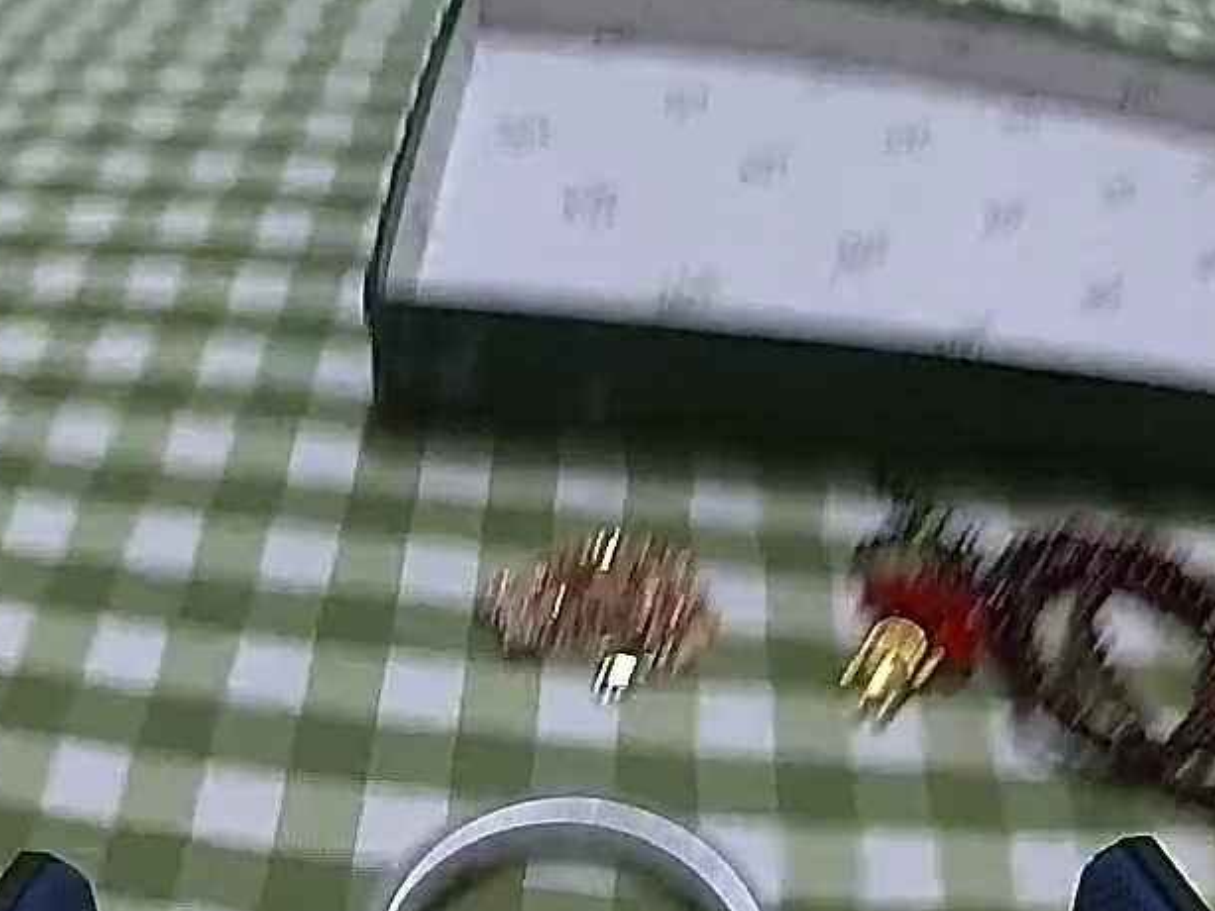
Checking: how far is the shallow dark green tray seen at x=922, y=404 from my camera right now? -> 26.1 centimetres
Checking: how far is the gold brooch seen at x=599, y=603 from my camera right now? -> 23.3 centimetres
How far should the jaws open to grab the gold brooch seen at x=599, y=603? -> 4.2 centimetres
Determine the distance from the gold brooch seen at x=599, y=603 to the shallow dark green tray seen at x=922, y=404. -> 8.7 centimetres
